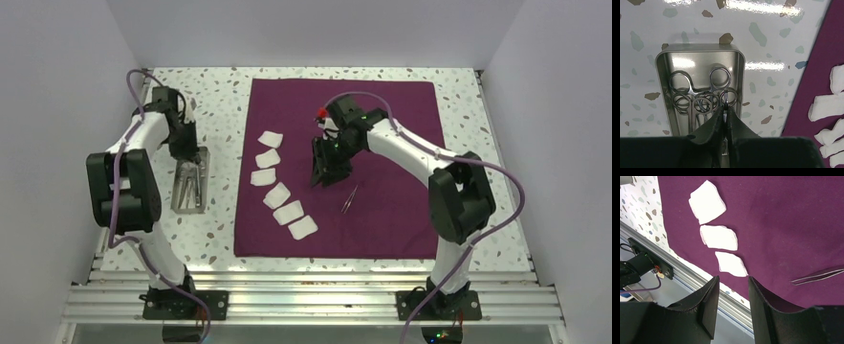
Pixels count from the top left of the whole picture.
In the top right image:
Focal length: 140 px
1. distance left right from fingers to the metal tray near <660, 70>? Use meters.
Best guess: 0.075 meters to the left.
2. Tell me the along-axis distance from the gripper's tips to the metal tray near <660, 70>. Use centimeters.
Close to 3.5 centimeters.
